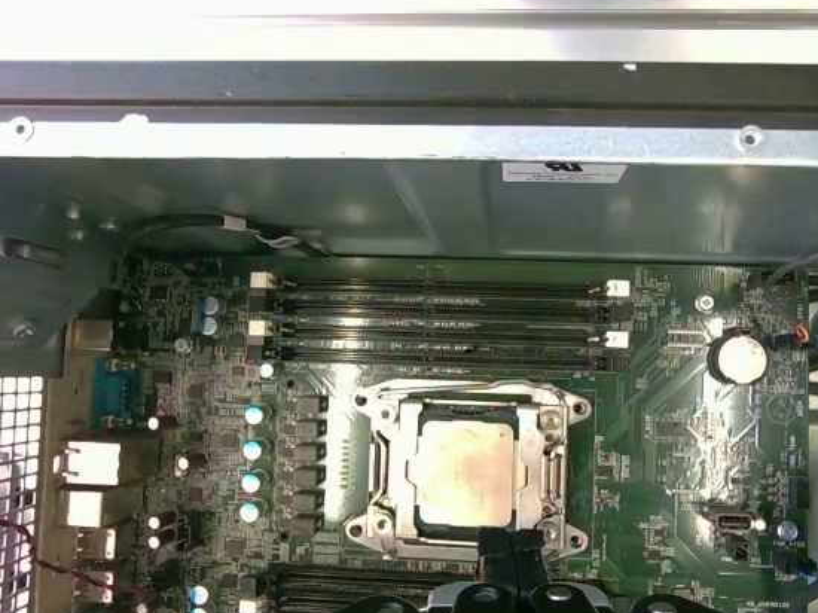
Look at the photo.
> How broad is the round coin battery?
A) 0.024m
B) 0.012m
A)
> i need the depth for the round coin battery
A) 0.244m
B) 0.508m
A)
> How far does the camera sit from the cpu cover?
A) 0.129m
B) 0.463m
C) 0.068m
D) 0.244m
D)
